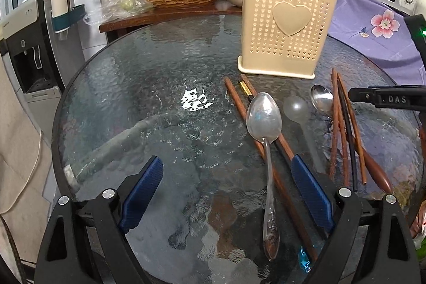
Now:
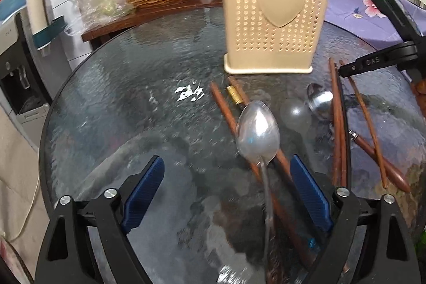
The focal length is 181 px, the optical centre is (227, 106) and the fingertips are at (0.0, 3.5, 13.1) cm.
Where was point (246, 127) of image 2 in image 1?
[255, 111]
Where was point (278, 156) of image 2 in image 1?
[281, 142]
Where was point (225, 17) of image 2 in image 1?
[243, 22]
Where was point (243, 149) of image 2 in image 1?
[250, 129]
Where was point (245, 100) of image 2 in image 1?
[254, 93]
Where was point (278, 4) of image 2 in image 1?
[289, 16]
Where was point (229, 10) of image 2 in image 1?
[247, 16]
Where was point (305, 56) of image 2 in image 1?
[309, 63]
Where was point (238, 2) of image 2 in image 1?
[256, 10]
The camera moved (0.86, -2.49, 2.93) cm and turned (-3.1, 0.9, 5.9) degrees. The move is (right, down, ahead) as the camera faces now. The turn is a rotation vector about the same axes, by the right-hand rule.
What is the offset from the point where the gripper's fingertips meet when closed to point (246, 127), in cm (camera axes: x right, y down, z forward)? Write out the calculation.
In image 1: (255, 111)
Lens distortion: small
With the camera's turn undone = (255, 111) rotated by (3.1, -0.9, -5.9) degrees = (252, 98)
Parallax in y = 98 − 127 = -29 px
Pixels from centre = 98 − 106 = -8 px
Depth = (focal length × move down − pixels from centre × move ahead) / parallax = (181 × (-2.49) − (-8) × 2.93) / (-29) = (-450.69 − (-23.44)) / (-29) = -427.25 / (-29) = 14.7 cm
Right of the camera = (x − centre x) × depth / focal length = (246 − 227) × 14.7 / 181 = 1.5 cm
Down from the camera = (y − centre y) × depth / focal length = (127 − 106) × 14.7 / 181 = 1.7 cm
From the fingertips = (right, down, depth) − fingertips = (1.5, 1.7, 14.7) − (0.0, 3.5, 13.1) = (1.5, -1.8, 1.6) cm
Is that point where the fingertips would close? no
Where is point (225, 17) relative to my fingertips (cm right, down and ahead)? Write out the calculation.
In image 1: (243, 22)
Lens distortion: small
With the camera's turn undone = (243, 22) rotated by (3.1, -0.9, -5.9) degrees = (231, 9)
Parallax in y = 9 − 17 = -8 px, too small to triangulate
Depth ≈ 20.0 cm
Right of the camera ≈ -0.3 cm
Down from the camera ≈ -10.7 cm
From the fingertips = (right, down, depth) − fingertips = (-0.3, -10.7, 20.0) − (0.0, 3.5, 13.1) = (-0.3, -14.2, 6.9) cm
Is that point where the fingertips would close? no
